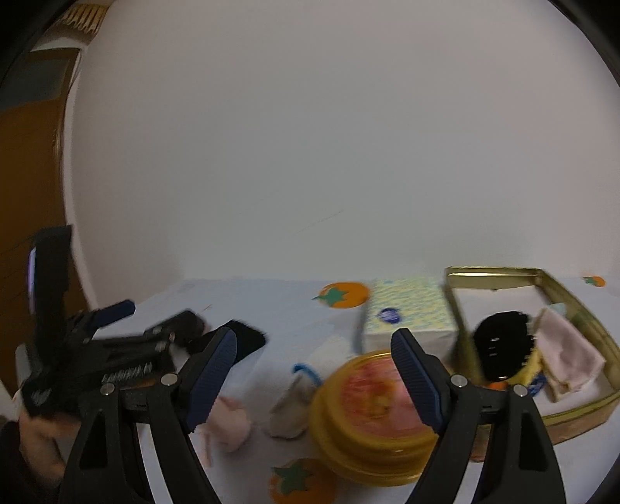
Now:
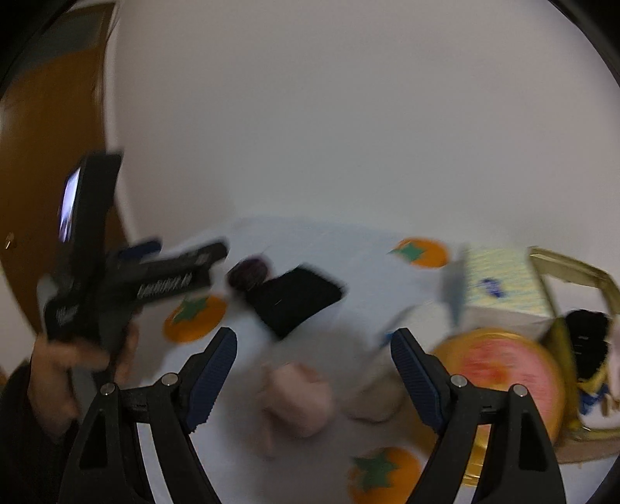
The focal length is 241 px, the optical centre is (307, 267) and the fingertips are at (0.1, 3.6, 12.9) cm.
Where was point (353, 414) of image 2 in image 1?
[270, 433]
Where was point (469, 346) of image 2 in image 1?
[355, 368]
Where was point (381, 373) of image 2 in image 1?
[289, 398]
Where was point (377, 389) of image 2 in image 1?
[288, 412]
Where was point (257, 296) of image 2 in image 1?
[196, 347]
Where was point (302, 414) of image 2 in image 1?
[226, 434]
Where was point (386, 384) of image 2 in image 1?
[293, 406]
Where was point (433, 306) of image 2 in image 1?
[338, 339]
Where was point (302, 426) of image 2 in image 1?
[226, 443]
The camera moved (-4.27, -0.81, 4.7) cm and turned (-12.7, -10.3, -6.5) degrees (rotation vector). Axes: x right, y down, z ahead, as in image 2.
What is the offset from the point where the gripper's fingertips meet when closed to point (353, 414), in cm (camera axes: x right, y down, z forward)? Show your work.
In image 1: (270, 433)
Lens distortion: too large to triangulate
Depth ≈ 14.2 cm
Right of the camera ≈ 3.2 cm
Down from the camera ≈ 10.1 cm
From the fingertips = (right, down, depth) - fingertips = (3.2, 10.1, 14.2) - (0.1, 3.6, 12.9) = (3.1, 6.5, 1.3) cm
Is that point where the fingertips would close? no
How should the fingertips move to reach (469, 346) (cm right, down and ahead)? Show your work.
In image 1: (355, 368)
Lens distortion: too large to triangulate
Depth ≈ 11.6 cm
Right of the camera ≈ 9.8 cm
Down from the camera ≈ 4.7 cm
From the fingertips = (right, down, depth) - fingertips = (9.8, 4.7, 11.6) - (0.1, 3.6, 12.9) = (9.7, 1.1, -1.3) cm
Is that point where the fingertips would close? no
